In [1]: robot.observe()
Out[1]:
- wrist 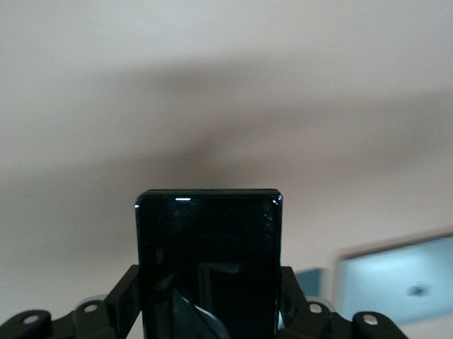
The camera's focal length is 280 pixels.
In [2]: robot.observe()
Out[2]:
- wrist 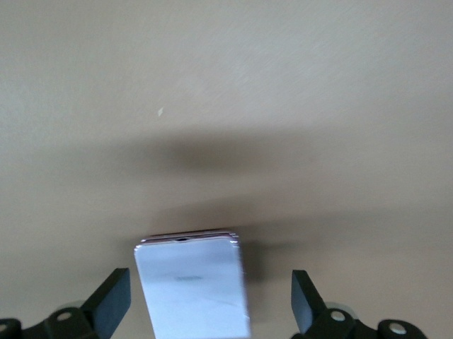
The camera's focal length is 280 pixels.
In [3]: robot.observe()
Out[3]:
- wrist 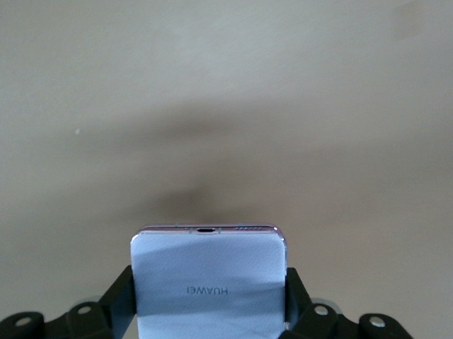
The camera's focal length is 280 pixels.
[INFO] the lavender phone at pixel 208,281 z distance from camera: 5.1 inches.
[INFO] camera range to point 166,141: 10.4 inches.
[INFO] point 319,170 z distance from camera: 11.3 inches.
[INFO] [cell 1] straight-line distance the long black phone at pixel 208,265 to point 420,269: 19.9 inches.
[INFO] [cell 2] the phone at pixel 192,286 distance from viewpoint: 7.7 inches.
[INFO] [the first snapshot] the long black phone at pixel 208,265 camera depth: 5.4 inches.
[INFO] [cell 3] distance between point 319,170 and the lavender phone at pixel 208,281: 7.7 inches.
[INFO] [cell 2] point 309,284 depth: 5.1 inches.
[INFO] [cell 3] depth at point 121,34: 9.1 inches.
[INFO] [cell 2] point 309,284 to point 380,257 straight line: 4.1 inches.
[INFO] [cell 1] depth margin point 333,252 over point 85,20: 7.3 inches.
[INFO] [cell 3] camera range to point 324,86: 10.3 inches.
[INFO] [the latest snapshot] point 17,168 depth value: 10.1 inches.
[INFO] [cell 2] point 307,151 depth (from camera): 7.4 inches.
